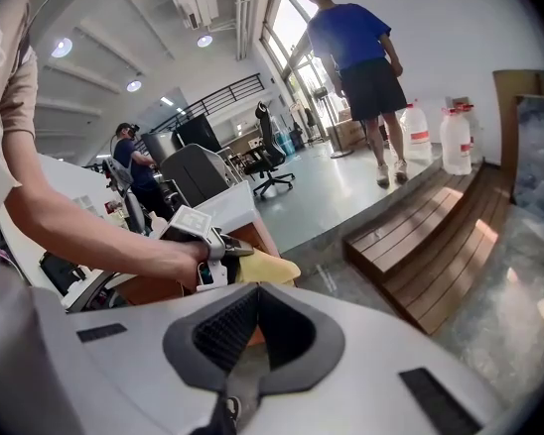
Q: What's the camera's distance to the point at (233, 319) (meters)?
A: Estimated at 0.08m.
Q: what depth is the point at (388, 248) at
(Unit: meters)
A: Its depth is about 0.69m.
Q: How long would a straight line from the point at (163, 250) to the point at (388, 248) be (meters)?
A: Estimated: 0.93m.
